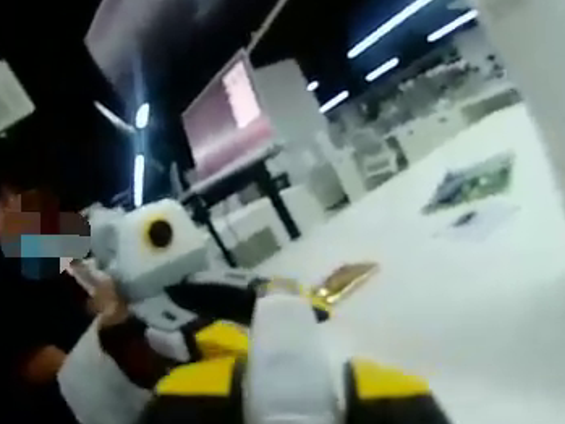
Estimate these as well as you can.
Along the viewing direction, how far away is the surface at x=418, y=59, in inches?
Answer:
179.3 in
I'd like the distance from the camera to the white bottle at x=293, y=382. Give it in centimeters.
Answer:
9.4 cm
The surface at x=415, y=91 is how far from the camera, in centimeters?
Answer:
462.1 cm
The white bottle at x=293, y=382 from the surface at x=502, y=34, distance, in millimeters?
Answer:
158 mm
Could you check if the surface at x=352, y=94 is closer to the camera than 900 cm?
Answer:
yes
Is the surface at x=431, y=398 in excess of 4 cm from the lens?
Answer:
yes
